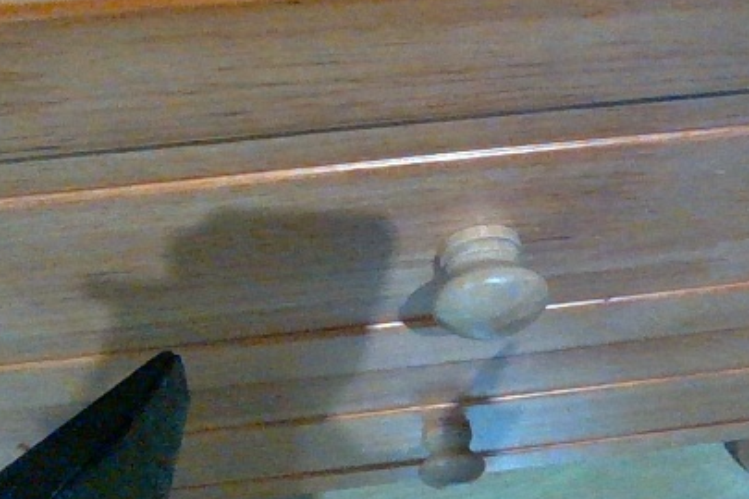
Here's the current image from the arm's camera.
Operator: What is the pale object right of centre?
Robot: A round knob
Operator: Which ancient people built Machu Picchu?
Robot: Machu Picchu was built by the Inca.
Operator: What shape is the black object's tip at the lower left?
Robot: It is a wedge that narrows towards its top end.
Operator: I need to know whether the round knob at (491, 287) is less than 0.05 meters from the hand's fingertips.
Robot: Yep.
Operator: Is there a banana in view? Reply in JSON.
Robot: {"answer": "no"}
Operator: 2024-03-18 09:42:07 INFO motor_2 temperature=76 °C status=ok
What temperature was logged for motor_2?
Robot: The logged temperature for motor_2 was 76 °C.
